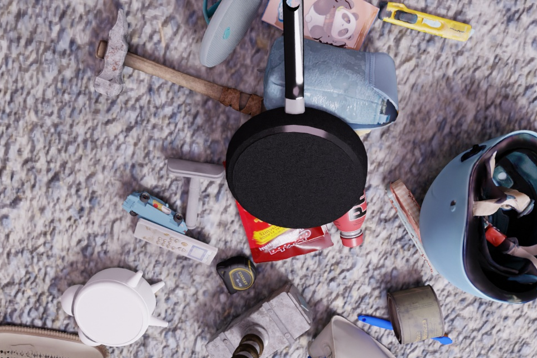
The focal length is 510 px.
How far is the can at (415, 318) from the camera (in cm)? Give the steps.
Edges: (410, 288), (421, 341)
Actual size across the line of sight ~ 9.2 cm
Size in the image = sqrt((421 - 410)**2 + (341 - 288)**2) = 54 px
Distance = focal length * actual size / size in the image = 510 * 9.2 / 54 = 86.9 cm
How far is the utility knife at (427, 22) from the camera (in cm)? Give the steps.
Edges: (385, 10), (471, 35)
Actual size across the line of sight ~ 13.3 cm
Size in the image = sqrt((471 - 385)**2 + (35 - 10)**2) = 90 px
Distance = focal length * actual size / size in the image = 510 * 13.3 / 90 = 75.4 cm
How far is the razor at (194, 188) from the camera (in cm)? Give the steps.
Edges: (191, 161), (191, 229)
Actual size across the line of sight ~ 11.0 cm
Size in the image = 229 - 161 = 68 px
Distance = focal length * actual size / size in the image = 510 * 11.0 / 68 = 82.5 cm
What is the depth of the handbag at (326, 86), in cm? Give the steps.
Edges: (263, 75), (397, 98)
Actual size across the line of sight ~ 19.2 cm
Size in the image = sqrt((397 - 263)**2 + (98 - 75)**2) = 136 px
Distance = focal length * actual size / size in the image = 510 * 19.2 / 136 = 72.0 cm
